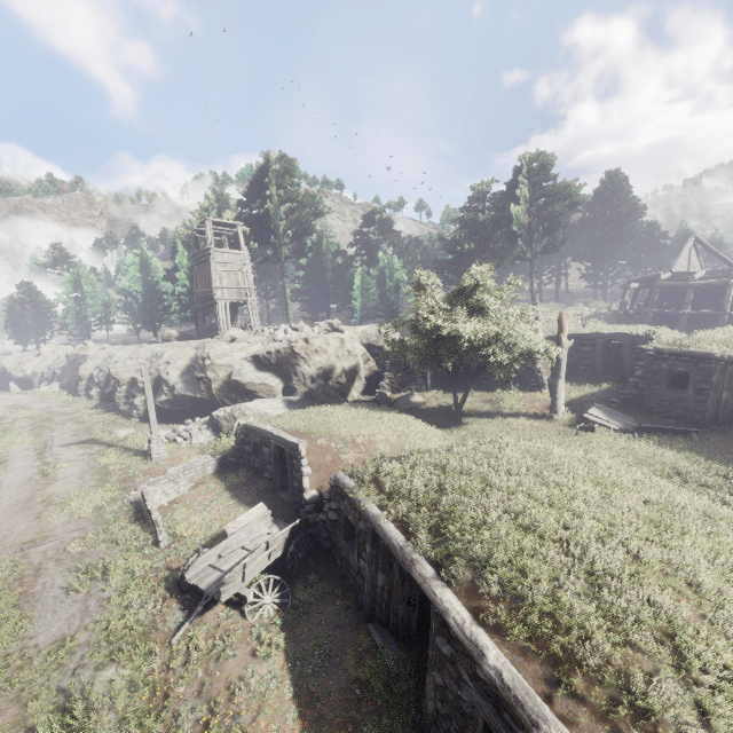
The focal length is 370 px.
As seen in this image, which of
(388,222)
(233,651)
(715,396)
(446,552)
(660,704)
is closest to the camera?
(660,704)

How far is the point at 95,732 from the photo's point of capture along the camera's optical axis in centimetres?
669

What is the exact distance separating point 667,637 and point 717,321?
3510 cm

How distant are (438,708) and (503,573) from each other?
2695 millimetres

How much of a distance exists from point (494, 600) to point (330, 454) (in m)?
7.72

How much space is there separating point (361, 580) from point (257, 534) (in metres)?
3.59

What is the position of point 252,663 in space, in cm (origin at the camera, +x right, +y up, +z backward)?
(-247, -643, -793)

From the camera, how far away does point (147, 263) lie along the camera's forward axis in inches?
1706

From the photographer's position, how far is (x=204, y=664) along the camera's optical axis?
795 centimetres

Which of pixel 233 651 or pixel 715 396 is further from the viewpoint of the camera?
pixel 715 396

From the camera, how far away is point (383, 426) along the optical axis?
14305 mm

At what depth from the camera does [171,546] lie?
11.6 meters

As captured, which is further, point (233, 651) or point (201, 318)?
point (201, 318)

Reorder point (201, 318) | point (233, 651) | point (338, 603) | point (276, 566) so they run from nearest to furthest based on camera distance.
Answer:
point (233, 651) < point (338, 603) < point (276, 566) < point (201, 318)

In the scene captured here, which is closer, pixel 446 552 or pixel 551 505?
pixel 446 552

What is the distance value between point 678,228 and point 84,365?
79.6 m

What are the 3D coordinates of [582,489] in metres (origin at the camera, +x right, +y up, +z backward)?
(4.57, -2.61, -7.76)

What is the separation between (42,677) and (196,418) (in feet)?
49.5

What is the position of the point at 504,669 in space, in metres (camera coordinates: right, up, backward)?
(1.84, -4.04, -4.88)

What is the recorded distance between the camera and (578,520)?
6.71 meters

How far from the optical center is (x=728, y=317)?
94.0ft

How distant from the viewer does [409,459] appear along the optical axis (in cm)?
1002

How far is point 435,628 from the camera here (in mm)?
6180
